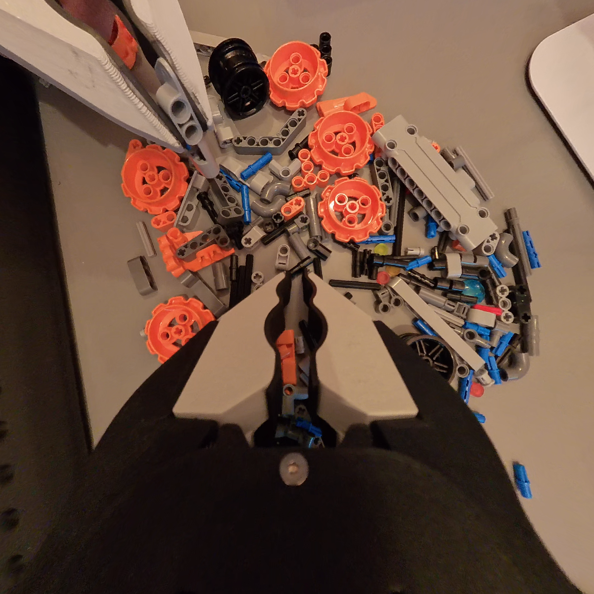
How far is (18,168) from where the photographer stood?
148 millimetres

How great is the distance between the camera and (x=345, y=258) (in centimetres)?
15.7

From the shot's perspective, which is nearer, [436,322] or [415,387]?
[415,387]

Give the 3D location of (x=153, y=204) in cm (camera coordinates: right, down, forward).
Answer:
(-8.6, -5.6, 14.9)

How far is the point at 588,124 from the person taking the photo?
160 millimetres

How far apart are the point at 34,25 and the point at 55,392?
15.6cm

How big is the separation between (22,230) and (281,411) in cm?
18.0

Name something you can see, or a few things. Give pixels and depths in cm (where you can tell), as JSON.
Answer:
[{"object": "counter", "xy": [418, 64], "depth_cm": 16.8}, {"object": "light-grey beam", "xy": [180, 109], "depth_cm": 7.8}, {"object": "black pin", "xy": [300, 266]}]

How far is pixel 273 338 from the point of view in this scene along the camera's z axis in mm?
102

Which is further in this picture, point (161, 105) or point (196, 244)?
point (196, 244)

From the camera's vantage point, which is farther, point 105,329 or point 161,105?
point 105,329

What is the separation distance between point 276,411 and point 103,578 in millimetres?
46

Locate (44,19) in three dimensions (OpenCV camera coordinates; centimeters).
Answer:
(-6.3, -6.9, 6.2)

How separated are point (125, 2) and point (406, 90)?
16.7 centimetres

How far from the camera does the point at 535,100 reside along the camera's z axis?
166 mm

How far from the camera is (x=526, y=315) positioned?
14.7 cm

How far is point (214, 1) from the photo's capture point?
17.2 cm

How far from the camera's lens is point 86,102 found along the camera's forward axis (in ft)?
0.25
